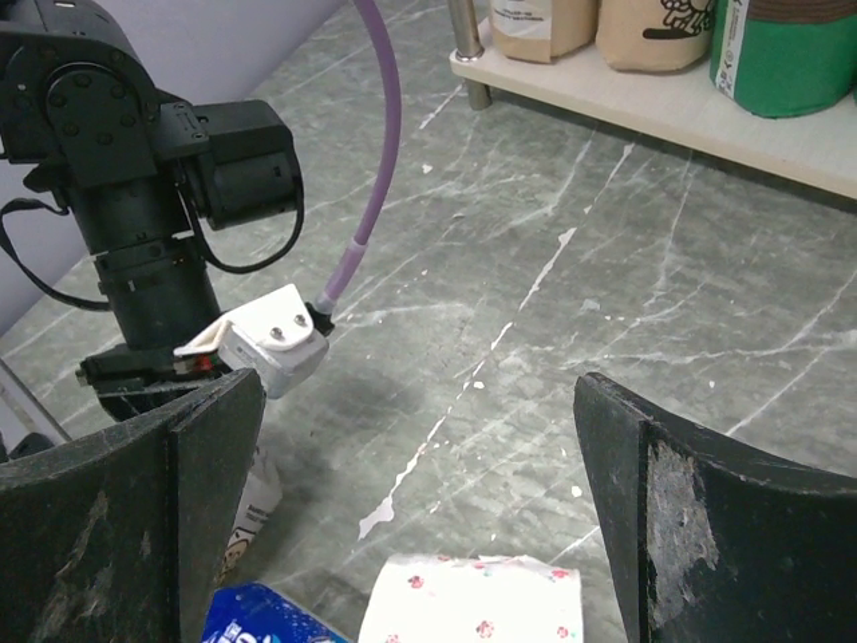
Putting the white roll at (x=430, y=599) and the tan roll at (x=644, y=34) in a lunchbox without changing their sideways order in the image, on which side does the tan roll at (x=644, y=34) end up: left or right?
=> right
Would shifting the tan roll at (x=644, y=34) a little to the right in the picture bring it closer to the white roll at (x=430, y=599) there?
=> no
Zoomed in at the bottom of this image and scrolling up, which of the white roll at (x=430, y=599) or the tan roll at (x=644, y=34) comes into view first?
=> the white roll
